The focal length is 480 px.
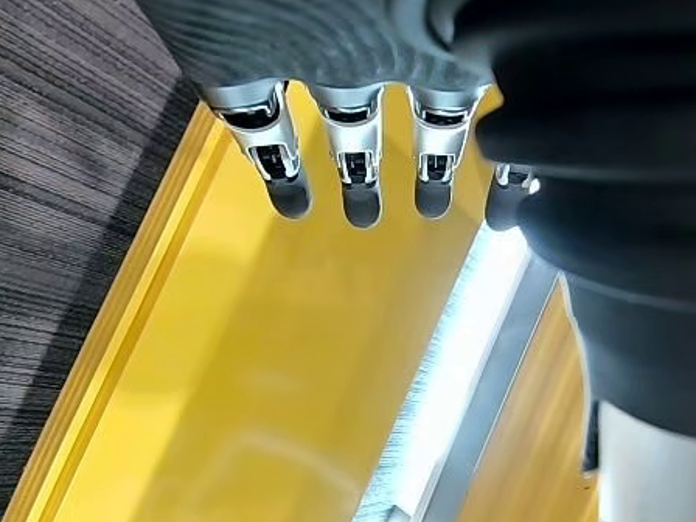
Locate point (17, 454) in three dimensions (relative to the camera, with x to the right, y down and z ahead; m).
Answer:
(-0.302, 0.179, 0.457)

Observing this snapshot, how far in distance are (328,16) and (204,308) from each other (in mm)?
309

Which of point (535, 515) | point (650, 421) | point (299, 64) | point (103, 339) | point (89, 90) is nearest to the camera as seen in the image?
point (650, 421)

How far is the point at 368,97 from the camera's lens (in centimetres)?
13.4

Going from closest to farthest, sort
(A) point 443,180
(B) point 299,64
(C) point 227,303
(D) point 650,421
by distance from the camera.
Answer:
1. (D) point 650,421
2. (B) point 299,64
3. (A) point 443,180
4. (C) point 227,303

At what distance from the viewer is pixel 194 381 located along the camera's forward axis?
36.9 cm

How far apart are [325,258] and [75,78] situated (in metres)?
0.250

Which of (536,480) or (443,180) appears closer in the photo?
(536,480)

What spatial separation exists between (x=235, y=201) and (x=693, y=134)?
1.093ft

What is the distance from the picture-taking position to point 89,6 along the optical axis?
0.446 metres

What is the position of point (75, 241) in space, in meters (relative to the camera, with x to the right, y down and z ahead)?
(-0.242, -0.015, 0.465)

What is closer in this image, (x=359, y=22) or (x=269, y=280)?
(x=359, y=22)

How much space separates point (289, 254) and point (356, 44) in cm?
33.5

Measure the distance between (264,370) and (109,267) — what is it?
19.1 cm

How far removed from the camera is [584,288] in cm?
6.1

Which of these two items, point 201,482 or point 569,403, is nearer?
point 569,403

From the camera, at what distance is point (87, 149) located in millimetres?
462

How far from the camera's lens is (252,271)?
387 mm

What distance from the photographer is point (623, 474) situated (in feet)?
0.214

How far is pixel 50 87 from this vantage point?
434 mm

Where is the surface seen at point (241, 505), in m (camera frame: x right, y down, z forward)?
(-0.101, 0.232, 0.448)

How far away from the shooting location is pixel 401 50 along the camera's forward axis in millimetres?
82
